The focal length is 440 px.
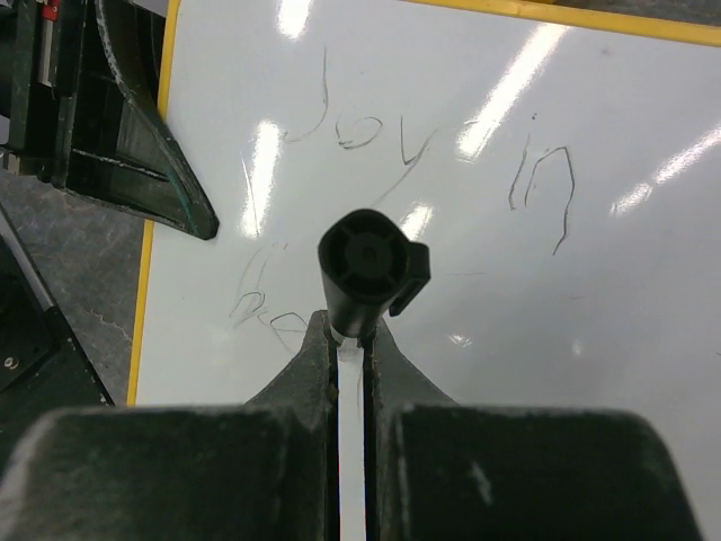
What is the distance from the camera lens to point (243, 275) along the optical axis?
25.7cm

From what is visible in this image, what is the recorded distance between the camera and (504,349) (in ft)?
0.65

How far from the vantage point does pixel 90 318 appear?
0.40 metres

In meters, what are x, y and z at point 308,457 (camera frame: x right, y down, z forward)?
(-0.006, 0.024, 0.056)

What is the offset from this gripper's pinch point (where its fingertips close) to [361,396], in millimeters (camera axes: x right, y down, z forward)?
(4, 46, 79)

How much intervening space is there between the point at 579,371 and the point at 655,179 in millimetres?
83

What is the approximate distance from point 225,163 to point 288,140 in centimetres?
4.4

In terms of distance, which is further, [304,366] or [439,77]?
[439,77]

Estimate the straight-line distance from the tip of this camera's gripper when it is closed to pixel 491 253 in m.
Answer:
0.08

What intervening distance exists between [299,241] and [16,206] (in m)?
0.45

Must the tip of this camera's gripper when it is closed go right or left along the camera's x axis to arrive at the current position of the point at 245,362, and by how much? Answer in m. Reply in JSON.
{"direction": "left", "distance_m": 0.065}

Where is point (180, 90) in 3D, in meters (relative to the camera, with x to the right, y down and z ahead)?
(-0.106, -0.108, 0.261)

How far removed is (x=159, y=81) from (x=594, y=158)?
23.4 centimetres

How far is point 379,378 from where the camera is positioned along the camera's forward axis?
9.4cm

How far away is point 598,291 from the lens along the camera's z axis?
18.1 cm

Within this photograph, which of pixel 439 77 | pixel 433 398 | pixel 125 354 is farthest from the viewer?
pixel 125 354

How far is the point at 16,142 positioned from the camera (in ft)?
0.71

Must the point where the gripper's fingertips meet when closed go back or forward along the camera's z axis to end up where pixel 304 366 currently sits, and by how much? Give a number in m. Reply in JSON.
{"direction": "back", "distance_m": 0.050}

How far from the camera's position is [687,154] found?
0.17 m

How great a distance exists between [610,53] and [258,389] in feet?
0.78

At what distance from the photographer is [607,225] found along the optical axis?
0.18 metres

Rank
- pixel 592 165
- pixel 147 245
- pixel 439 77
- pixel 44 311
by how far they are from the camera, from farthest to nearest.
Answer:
pixel 44 311, pixel 147 245, pixel 439 77, pixel 592 165

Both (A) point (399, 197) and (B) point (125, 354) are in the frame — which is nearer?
(A) point (399, 197)

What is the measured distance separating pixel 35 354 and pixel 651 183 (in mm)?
460

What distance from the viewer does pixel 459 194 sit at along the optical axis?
20.2 centimetres

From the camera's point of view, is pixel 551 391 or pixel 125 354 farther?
pixel 125 354

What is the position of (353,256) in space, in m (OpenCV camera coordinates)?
(-0.001, -0.002, 0.070)
